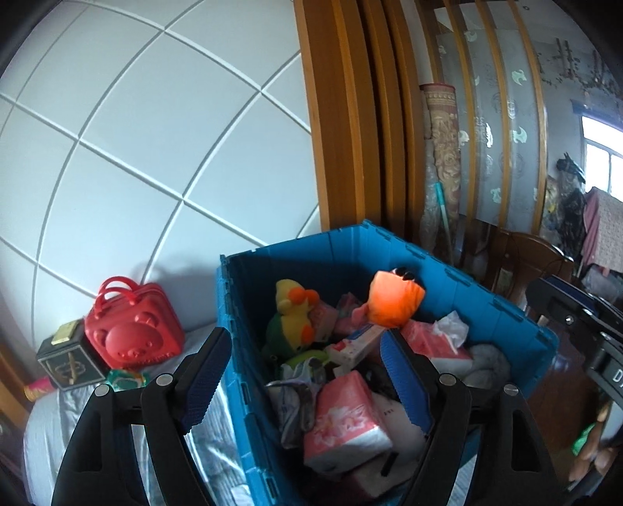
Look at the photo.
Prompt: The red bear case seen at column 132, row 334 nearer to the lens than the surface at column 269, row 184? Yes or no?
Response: yes

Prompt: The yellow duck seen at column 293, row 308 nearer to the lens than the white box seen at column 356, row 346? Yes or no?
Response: no

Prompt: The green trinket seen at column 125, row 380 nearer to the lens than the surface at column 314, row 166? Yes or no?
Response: yes

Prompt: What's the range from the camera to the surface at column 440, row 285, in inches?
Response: It's about 15.6 inches away.

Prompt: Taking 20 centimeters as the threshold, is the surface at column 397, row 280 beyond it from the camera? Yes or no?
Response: yes

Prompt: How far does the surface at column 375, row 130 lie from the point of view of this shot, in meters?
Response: 0.665 meters from the camera.

